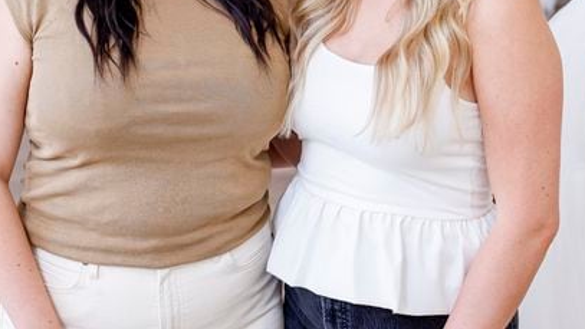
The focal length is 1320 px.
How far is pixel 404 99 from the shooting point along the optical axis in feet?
5.37

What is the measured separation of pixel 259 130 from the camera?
175 centimetres

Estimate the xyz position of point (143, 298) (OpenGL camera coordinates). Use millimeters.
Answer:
(-196, -175, -1725)

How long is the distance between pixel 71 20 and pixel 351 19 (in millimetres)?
375

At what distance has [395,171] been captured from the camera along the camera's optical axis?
5.58ft

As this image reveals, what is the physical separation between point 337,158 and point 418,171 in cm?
11

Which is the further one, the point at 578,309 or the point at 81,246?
the point at 578,309

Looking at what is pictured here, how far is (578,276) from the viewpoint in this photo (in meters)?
2.66

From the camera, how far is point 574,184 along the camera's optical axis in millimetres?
2681

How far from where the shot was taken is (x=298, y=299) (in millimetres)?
1802

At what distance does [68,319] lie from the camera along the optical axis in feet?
5.73

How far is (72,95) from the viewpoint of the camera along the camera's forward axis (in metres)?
1.67

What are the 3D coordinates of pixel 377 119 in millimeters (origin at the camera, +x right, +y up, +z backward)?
(106, 56, -1663)

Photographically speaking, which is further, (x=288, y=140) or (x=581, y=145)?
(x=581, y=145)

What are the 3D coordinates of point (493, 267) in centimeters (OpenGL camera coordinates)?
(25, -13, -165)

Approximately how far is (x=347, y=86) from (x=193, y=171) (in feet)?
0.75

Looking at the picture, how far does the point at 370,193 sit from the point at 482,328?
22cm

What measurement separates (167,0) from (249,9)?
0.11 m

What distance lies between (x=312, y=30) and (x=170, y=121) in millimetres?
245

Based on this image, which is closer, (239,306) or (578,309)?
(239,306)

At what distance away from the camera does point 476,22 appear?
1625 mm
